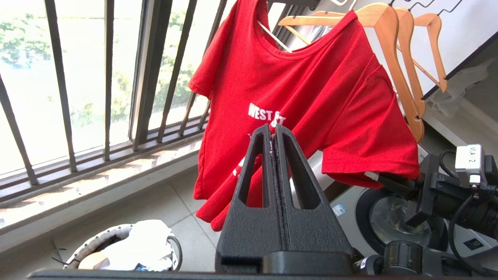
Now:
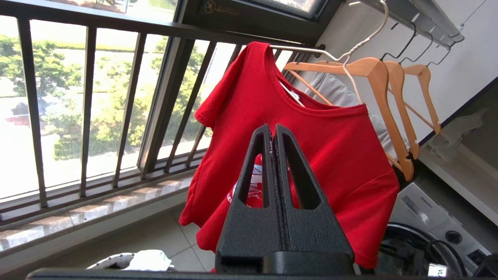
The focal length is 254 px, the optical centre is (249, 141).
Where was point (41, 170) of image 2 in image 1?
[23, 149]
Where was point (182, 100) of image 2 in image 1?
[167, 65]
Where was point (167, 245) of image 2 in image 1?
[166, 215]
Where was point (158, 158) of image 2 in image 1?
[149, 128]
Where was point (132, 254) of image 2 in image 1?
[131, 225]
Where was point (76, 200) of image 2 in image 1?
[68, 175]
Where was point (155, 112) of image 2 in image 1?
[139, 78]
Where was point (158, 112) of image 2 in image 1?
[142, 79]
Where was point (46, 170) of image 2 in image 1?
[28, 148]
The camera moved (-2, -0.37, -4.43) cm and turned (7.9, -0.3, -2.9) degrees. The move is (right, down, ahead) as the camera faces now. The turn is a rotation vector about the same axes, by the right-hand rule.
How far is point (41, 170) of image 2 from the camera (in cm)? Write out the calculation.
Match in image 1: (23, 149)
Lens distortion: small
Without the rotation = (23, 149) rotated by (-7.9, 0.3, 2.9) degrees = (22, 173)
Shift in x = 22 - 41 = -19 px
Pixels from centre = 22 - 249 = -227 px
Depth = (focal length * move right - pixels from centre * move ahead) / shift = (254 * (-2) - (-227) * (-4.43)) / (-19) = (-508 - 1005.61) / (-19) = -1513.61 / (-19) = 79.7 cm
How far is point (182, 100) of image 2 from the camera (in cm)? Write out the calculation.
Match in image 1: (167, 65)
Lens distortion: small
Without the rotation = (167, 65) rotated by (-7.9, 0.3, 2.9) degrees = (174, 98)
Shift in x = 174 - 182 = -8 px, too small to triangulate
Estimated depth ~ 106.8 cm
